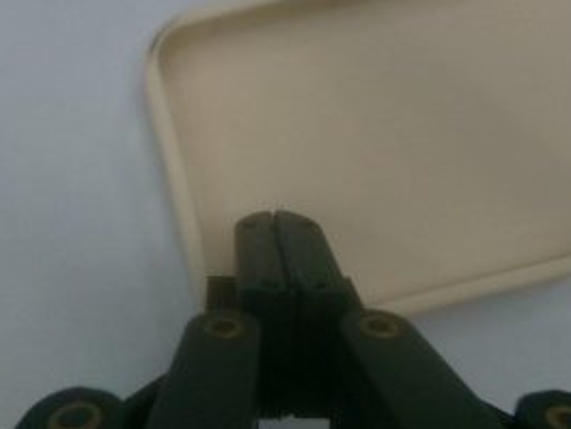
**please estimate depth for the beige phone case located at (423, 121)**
10.2 cm.

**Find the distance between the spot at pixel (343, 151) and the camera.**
9.9 cm.

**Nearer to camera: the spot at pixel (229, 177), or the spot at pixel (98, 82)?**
The spot at pixel (229, 177).

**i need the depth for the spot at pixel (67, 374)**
10.7 cm.

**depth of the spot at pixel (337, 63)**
10.0 cm.

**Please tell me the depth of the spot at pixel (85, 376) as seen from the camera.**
10.8 cm.

